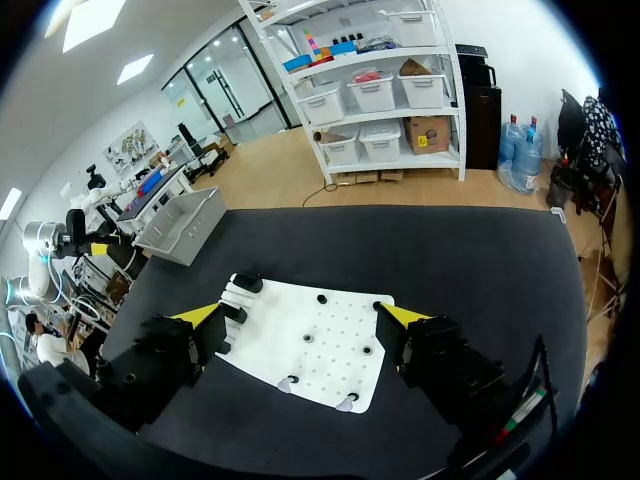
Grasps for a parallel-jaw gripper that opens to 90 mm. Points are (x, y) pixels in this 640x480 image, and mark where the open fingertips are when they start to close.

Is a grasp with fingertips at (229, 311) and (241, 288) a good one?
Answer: No

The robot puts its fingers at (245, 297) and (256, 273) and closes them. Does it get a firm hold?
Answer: Yes

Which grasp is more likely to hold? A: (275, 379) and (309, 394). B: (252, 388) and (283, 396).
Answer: A

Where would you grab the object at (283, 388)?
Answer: [[283, 396], [302, 371]]

